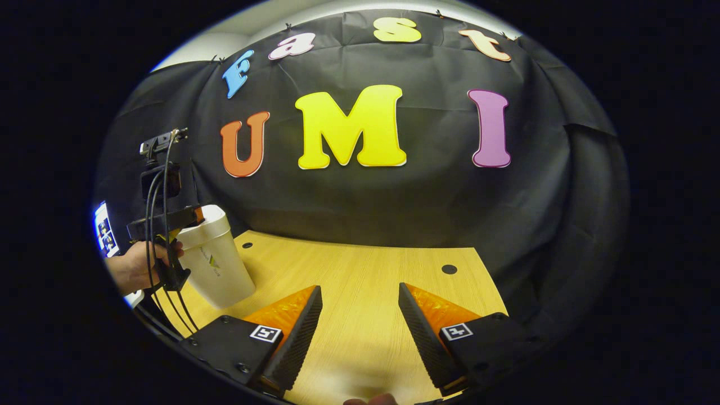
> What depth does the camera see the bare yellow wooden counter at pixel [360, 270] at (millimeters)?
544 millimeters
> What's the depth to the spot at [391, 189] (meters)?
0.533 meters
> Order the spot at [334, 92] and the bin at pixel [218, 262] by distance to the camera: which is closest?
the bin at pixel [218, 262]
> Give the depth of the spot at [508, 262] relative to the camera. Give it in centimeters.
54.4 centimeters
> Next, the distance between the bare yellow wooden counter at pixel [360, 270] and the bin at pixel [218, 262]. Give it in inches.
16.6 inches
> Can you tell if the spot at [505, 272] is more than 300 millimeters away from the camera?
yes
